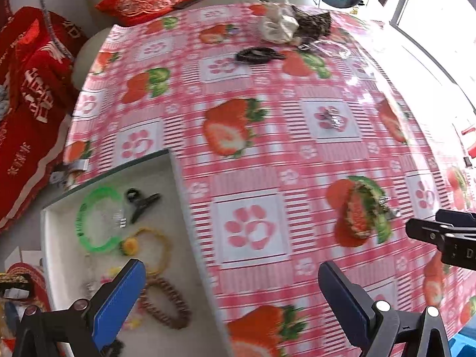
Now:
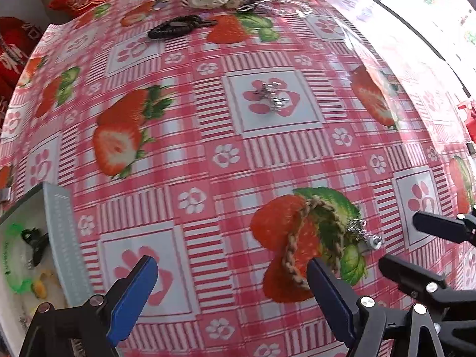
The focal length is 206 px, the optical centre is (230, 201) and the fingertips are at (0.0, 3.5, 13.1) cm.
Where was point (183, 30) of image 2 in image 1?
[263, 59]
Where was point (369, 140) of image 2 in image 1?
[390, 151]
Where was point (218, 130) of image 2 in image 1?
[301, 136]
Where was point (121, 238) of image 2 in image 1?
[235, 199]
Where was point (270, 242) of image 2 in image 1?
[337, 206]
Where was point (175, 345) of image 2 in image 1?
[270, 284]
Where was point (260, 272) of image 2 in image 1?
[331, 225]
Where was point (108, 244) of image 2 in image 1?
[221, 204]
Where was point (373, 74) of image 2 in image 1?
[392, 106]
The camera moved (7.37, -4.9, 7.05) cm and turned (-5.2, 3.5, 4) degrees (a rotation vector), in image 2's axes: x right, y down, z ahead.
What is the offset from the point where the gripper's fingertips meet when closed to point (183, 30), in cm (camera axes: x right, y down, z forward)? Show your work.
Match in image 1: (263, 59)
Lens distortion: too large to triangulate
Estimated depth ≈ 17.0 cm
Right of the camera ≈ -5.4 cm
Down from the camera ≈ -19.5 cm
From the fingertips = (right, down, depth) - fingertips = (-5.4, -19.5, 17.0) - (0.0, 3.5, 13.1) = (-5.4, -23.0, 3.9) cm
Would closing now pinch that exact spot? no
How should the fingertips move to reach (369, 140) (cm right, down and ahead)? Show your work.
Match in image 1: (390, 151)
Lens distortion: too large to triangulate
Estimated depth ≈ 14.8 cm
Right of the camera ≈ 12.3 cm
Down from the camera ≈ -5.4 cm
From the fingertips = (right, down, depth) - fingertips = (12.3, -5.4, 14.8) - (0.0, 3.5, 13.1) = (12.3, -8.9, 1.7) cm
Would closing now pinch that exact spot? no
